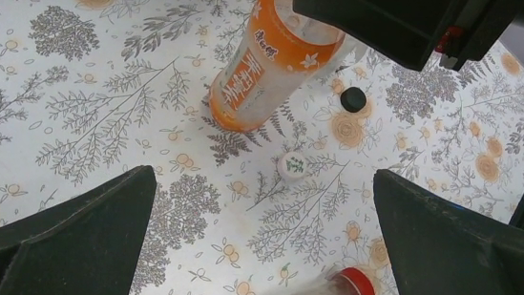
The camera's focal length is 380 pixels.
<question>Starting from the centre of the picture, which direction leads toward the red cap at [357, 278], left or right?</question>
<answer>right</answer>
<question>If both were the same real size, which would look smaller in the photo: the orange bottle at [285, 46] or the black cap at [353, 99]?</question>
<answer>the black cap</answer>
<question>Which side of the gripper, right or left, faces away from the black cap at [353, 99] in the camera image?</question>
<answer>left</answer>
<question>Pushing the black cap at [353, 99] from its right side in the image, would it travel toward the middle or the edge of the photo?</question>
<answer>the middle</answer>
